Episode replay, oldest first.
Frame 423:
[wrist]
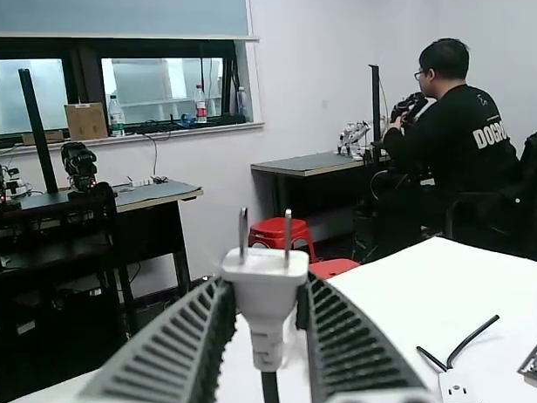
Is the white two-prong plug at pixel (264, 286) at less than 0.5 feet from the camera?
yes
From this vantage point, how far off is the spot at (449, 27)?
8.2 feet
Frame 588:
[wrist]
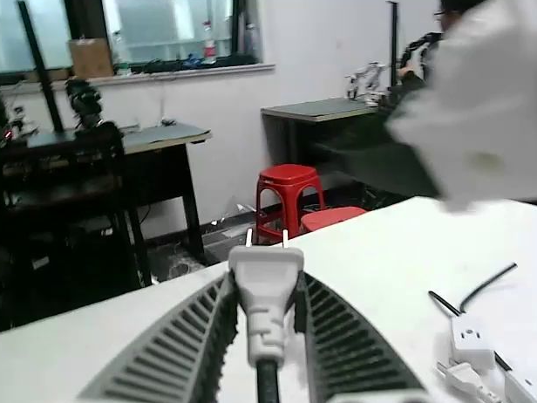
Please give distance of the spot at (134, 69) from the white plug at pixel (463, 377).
6.9 feet
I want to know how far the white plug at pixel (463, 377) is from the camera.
1.0 feet
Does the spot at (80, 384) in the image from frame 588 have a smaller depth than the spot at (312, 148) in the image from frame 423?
yes
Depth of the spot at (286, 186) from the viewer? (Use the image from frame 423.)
8.2 feet
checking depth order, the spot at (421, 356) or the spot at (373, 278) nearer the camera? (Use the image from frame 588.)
the spot at (421, 356)
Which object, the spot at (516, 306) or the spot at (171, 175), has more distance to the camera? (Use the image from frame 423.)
the spot at (171, 175)
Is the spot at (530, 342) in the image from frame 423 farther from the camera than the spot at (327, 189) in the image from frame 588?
no
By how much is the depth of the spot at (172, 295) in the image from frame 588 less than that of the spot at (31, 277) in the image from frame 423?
2.9 feet
